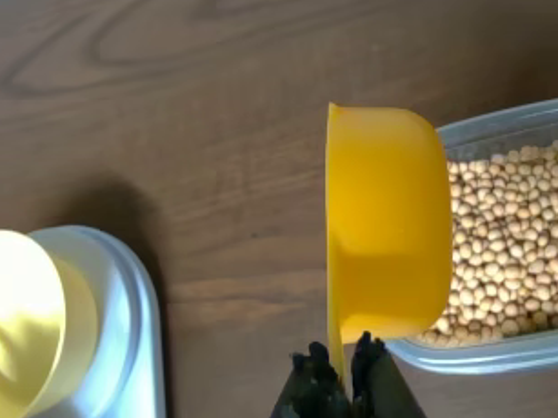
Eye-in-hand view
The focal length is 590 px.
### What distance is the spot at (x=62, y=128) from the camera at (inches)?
19

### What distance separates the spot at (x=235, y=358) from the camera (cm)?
38

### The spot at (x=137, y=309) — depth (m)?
0.39

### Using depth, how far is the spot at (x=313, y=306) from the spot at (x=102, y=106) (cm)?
24

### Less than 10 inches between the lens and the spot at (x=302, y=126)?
No.

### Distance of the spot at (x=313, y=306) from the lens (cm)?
37

